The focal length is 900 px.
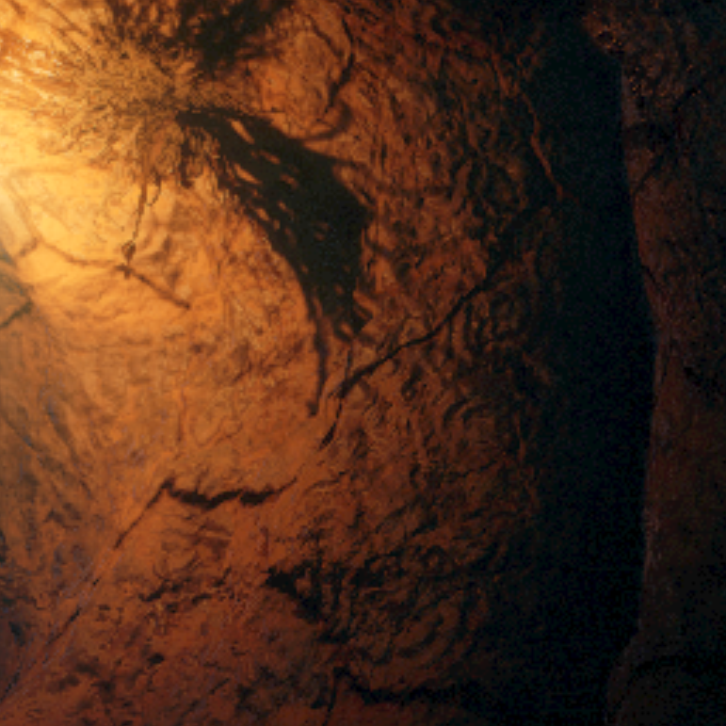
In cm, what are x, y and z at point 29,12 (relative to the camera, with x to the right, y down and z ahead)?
(-207, -220, 615)

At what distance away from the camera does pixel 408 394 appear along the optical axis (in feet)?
16.8

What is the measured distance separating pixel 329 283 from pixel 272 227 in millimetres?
640

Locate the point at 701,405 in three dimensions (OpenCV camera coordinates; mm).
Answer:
(1569, 199, 4010)

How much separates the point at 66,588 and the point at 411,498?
3.52 meters

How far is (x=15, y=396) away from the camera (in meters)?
8.12

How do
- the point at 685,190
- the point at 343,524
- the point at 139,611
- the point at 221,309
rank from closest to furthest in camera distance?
the point at 685,190 < the point at 343,524 < the point at 139,611 < the point at 221,309

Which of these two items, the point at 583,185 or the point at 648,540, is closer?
the point at 648,540

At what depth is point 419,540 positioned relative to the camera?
454cm

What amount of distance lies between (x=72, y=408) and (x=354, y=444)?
3.15 meters

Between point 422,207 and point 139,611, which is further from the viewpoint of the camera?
point 139,611

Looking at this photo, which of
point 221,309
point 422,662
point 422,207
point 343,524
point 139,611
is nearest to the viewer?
point 422,662

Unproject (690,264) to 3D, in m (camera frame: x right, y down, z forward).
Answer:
(1.62, -0.48, 4.33)

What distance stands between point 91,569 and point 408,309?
314cm

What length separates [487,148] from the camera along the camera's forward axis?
17.1ft

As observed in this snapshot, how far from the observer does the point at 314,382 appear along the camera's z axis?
5.94m

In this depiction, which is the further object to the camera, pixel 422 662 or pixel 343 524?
pixel 343 524

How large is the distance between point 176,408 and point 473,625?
3355 mm

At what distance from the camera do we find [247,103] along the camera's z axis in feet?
19.7

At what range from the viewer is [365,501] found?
4.88m

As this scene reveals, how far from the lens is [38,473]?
25.4 ft

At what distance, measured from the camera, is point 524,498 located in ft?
14.5

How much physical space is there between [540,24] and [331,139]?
1.55 m
